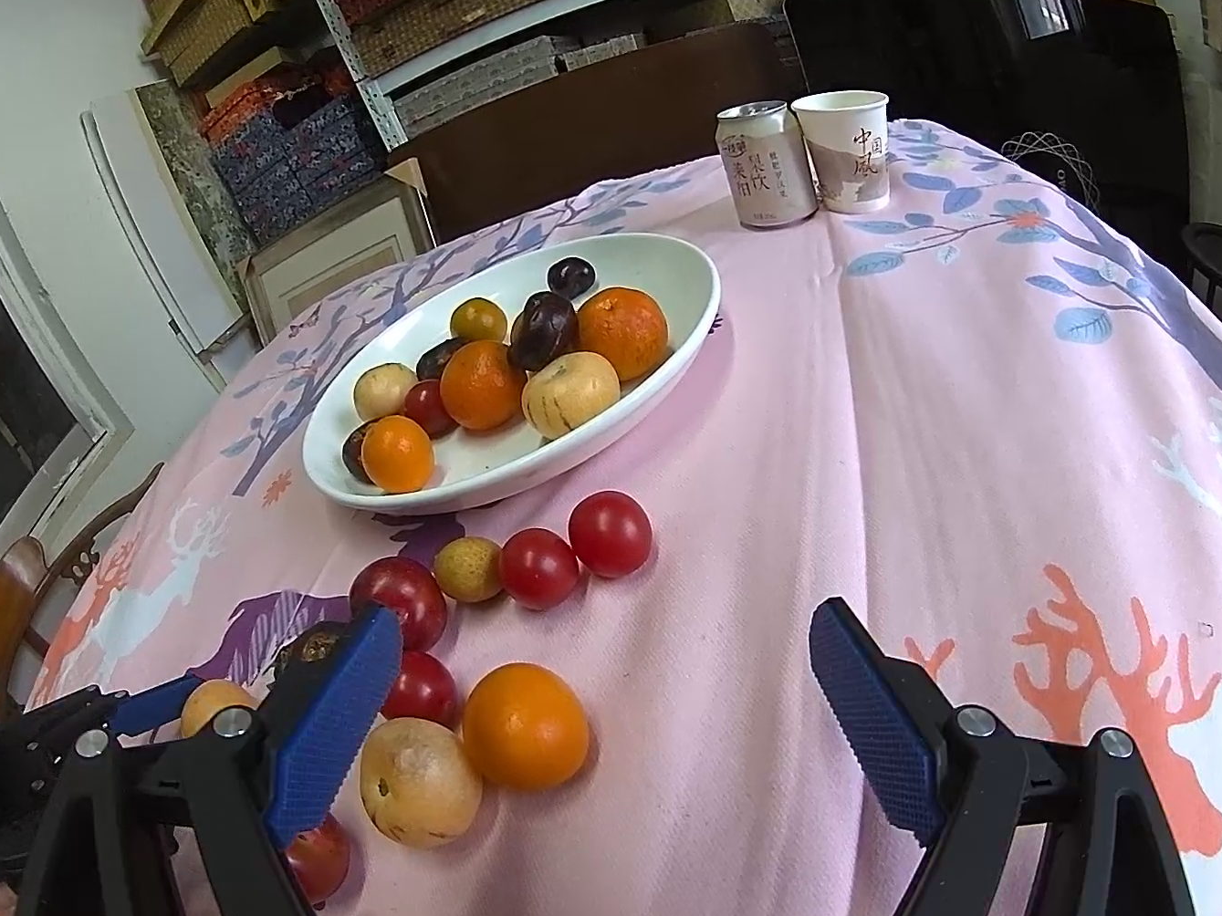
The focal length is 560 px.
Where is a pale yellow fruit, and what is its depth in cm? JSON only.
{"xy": [570, 389], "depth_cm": 23.4}
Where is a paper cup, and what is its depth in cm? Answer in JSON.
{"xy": [844, 125], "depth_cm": 30.7}
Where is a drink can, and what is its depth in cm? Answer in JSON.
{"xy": [758, 138], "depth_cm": 33.9}
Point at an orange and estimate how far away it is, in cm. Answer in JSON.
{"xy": [525, 726], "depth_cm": 14.0}
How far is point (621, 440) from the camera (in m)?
0.257
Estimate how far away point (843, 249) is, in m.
0.316
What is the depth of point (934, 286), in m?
0.252
